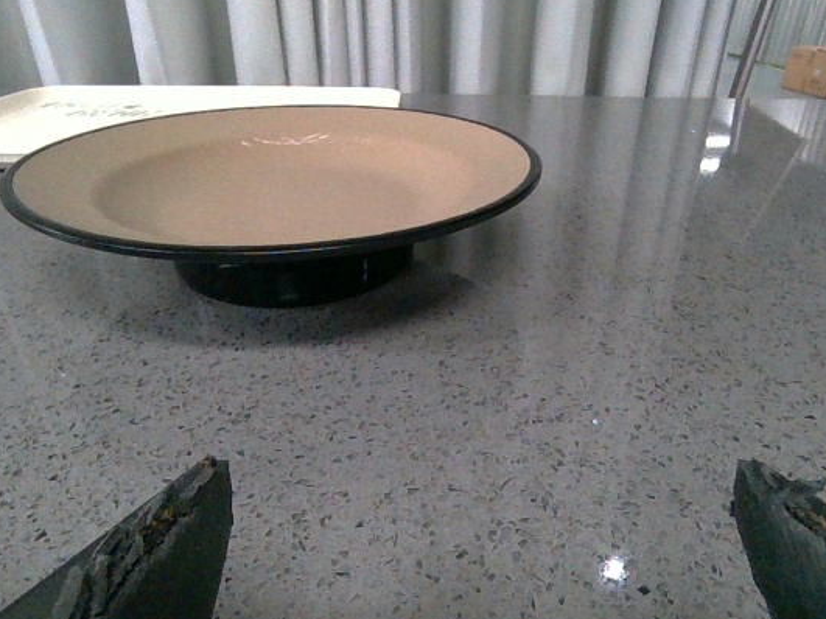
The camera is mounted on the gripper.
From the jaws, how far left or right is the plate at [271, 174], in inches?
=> About 3.5 in left, I think.
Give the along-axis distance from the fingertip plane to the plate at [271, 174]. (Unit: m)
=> Approx. 0.262 m.
